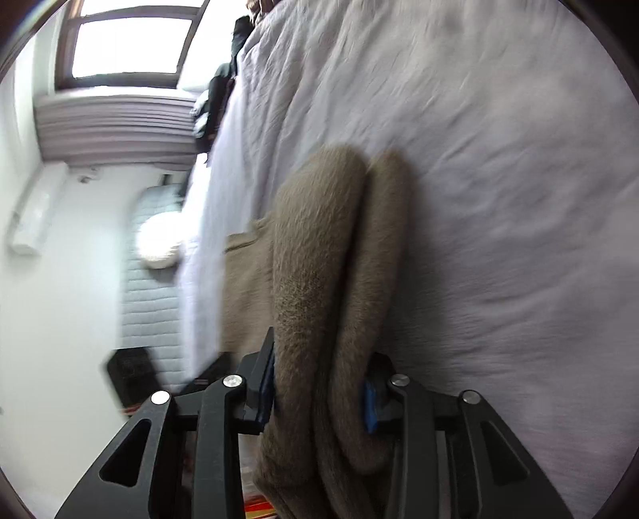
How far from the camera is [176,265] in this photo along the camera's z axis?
1.341 m

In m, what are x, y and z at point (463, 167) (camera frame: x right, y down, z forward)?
(0.062, -0.044, 0.081)

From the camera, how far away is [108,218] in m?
1.454

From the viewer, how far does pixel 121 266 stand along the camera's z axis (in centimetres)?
140.1

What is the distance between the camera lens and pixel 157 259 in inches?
48.30

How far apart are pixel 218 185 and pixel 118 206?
178.3cm

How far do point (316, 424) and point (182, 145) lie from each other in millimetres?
2355

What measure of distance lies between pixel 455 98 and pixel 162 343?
1458mm

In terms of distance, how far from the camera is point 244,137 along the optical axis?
40.6 centimetres

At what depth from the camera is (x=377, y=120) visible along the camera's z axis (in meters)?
0.128

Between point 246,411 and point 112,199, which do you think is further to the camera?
point 112,199

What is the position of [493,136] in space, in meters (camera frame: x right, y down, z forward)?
(0.073, -0.056, 0.069)

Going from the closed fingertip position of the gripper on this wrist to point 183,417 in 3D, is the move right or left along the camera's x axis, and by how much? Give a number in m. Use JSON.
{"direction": "left", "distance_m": 0.045}

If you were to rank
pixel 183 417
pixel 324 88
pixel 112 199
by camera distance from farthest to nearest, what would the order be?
pixel 112 199
pixel 324 88
pixel 183 417

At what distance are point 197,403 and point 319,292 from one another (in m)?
0.061

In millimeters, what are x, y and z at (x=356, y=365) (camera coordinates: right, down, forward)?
(15, 33, 82)

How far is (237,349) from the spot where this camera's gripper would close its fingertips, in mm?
98

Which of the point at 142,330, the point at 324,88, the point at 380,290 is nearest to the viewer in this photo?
the point at 380,290

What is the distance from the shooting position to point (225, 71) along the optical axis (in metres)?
0.606

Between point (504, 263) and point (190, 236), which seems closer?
point (504, 263)

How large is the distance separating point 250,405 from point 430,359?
2.91 inches

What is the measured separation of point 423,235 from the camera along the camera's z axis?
100 mm

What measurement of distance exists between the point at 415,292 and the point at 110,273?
76.88 inches

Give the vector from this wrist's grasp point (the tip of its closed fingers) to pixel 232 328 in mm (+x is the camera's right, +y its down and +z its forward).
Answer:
(-73, 13, 77)

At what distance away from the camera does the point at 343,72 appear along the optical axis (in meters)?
0.163

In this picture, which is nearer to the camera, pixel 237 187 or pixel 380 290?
pixel 380 290

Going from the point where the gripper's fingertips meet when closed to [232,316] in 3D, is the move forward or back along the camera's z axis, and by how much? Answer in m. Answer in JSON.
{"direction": "forward", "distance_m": 0.081}
